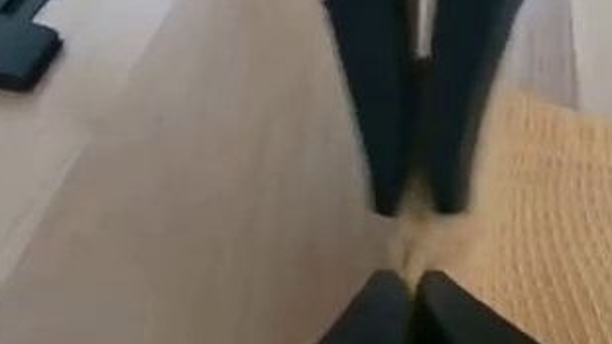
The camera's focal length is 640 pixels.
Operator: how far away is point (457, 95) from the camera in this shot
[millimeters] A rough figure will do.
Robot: approx. 104 millimetres
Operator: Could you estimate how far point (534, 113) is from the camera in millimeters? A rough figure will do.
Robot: approx. 190 millimetres
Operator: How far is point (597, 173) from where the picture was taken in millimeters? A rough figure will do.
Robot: approx. 174 millimetres
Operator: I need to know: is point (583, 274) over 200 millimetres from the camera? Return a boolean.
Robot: false
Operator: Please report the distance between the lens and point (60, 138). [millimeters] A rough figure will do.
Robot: approx. 187 millimetres
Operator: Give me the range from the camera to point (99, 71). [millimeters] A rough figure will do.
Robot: approx. 207 millimetres
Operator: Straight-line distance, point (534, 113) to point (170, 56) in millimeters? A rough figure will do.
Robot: approx. 117 millimetres
